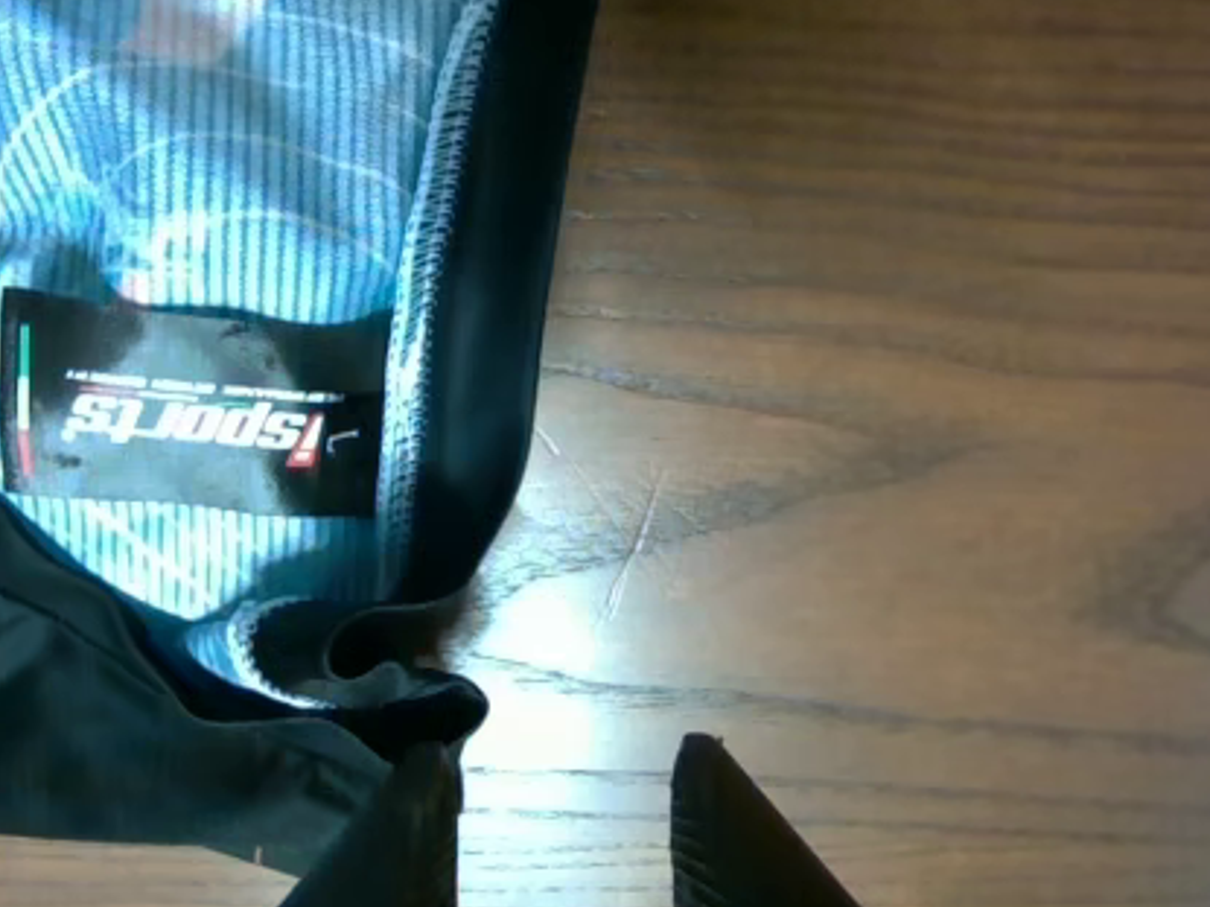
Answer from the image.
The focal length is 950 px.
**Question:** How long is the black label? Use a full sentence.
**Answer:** The estimate for the length of the black label is 5.5 cm.

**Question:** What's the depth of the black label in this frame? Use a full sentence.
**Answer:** The scene depth at the black label is 13.8 cm.

